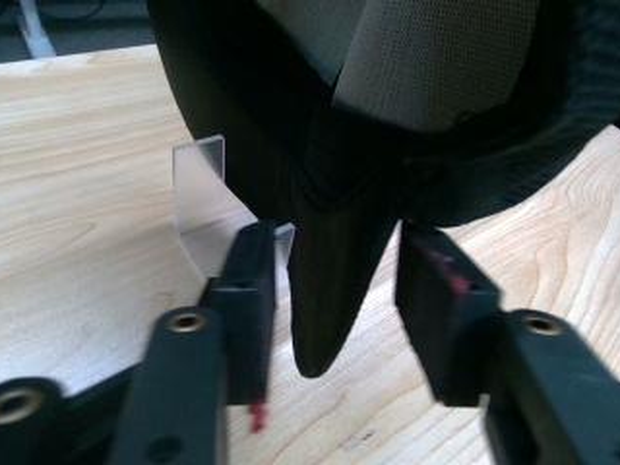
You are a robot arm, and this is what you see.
- At what distance from the camera does the point at (x=202, y=159) appear?
- I'd estimate 0.212m.
- What depth does the camera see the point at (x=45, y=117) at?
- Somewhere near 0.278m.
- depth of the point at (x=464, y=355)
- About 0.079m from the camera.
